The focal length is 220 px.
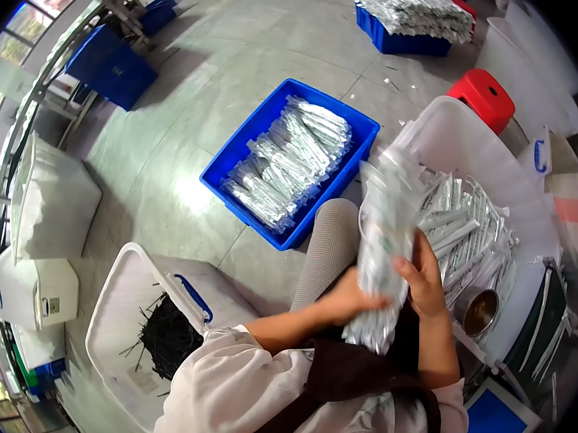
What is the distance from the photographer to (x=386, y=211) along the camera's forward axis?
23.9 cm

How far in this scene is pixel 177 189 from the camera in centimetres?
102.7

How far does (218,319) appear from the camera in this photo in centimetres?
54.7

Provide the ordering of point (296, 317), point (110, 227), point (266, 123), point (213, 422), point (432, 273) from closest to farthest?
point (213, 422) → point (432, 273) → point (296, 317) → point (266, 123) → point (110, 227)

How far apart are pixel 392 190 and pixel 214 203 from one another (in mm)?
866

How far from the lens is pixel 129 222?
1.058 m

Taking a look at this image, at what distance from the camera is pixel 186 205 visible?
100.8 cm

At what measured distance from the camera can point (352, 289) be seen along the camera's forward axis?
0.286 metres

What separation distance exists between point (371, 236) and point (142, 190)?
1.249 meters

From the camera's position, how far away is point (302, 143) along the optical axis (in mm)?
797

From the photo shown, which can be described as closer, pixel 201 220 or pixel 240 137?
pixel 240 137

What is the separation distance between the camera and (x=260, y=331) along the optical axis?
30.1 centimetres

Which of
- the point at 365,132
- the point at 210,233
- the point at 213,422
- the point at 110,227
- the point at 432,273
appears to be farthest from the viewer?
the point at 110,227

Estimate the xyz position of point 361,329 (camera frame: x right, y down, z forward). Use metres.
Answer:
(0.107, 0.161, 0.278)

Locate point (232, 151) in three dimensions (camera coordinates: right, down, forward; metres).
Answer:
(-0.208, -0.245, 0.784)

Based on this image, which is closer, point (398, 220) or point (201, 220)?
point (398, 220)

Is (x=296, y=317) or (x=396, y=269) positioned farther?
(x=296, y=317)

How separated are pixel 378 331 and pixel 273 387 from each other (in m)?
0.189

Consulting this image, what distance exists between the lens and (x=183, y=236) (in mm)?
978

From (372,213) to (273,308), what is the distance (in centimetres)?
71.5

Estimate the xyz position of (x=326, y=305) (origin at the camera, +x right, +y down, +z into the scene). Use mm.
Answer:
(54, 123, 288)

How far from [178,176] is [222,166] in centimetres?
39.6

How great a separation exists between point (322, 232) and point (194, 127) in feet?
3.243
